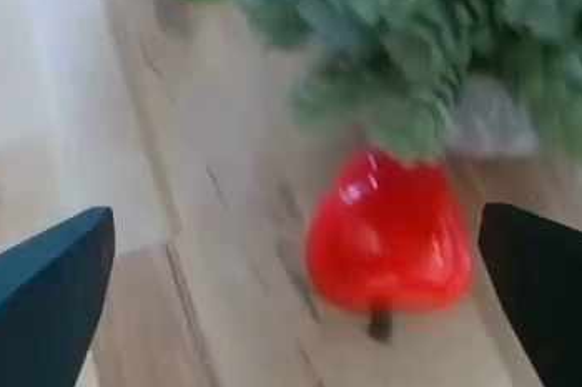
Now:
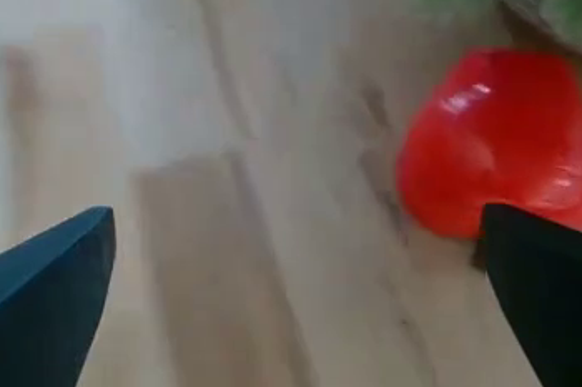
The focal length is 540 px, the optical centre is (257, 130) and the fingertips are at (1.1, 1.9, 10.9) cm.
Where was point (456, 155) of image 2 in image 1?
[352, 241]
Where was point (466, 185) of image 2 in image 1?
[361, 266]
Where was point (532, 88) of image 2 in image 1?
[408, 182]
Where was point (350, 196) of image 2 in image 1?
[268, 279]
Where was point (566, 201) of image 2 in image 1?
[440, 278]
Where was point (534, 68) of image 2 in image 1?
[409, 166]
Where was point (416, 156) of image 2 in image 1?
[320, 242]
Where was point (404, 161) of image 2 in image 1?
[311, 247]
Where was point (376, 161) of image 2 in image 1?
[290, 249]
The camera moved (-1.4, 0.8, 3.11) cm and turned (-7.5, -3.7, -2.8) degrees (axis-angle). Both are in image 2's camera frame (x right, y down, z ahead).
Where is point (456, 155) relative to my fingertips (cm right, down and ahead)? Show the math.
Same point in image 1: (352, 241)
Lens distortion: small
Corrected for the turn = (352, 241) rotated by (7.5, 3.7, 2.8) degrees = (382, 175)
Disparity in x = 382 - 456 = -74 px
Pixels from centre = 382 - 257 = 125 px
Depth = (focal length * move right - pixels from centre * move ahead) / disparity = (540 * (-1.4) - 125 * 3.11) / (-74) = (-756 - 388.75) / (-74) = -1144.75 / (-74) = 15.5 cm
Right of the camera = (x - centre x) * depth / focal length = (456 - 257) * 15.5 / 540 = 5.7 cm
Down from the camera = (y - centre y) * depth / focal length = (155 - 130) * 15.5 / 540 = 0.7 cm
From the fingertips = (right, down, depth) - fingertips = (5.7, 0.7, 15.5) - (1.1, 1.9, 10.9) = (4.6, -1.2, 4.6) cm
Between the fingers? no
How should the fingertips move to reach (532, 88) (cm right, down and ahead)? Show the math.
Same point in image 1: (408, 182)
Lens distortion: small
Corrected for the turn = (408, 182) rotated by (7.5, 3.7, 2.8) degrees = (444, 120)
Disparity in x = 444 - 532 = -88 px
Pixels from centre = 444 - 257 = 187 px
Depth = (focal length * move right - pixels from centre * move ahead) / disparity = (540 * (-1.4) - 187 * 3.11) / (-88) = (-756 - 581.57) / (-88) = -1337.57 / (-88) = 15.2 cm
Right of the camera = (x - centre x) * depth / focal length = (532 - 257) * 15.2 / 540 = 7.7 cm
Down from the camera = (y - centre y) * depth / focal length = (88 - 130) * 15.2 / 540 = -1.2 cm
From the fingertips = (right, down, depth) - fingertips = (7.7, -1.2, 15.2) - (1.1, 1.9, 10.9) = (6.6, -3.1, 4.3) cm
Between the fingers? no
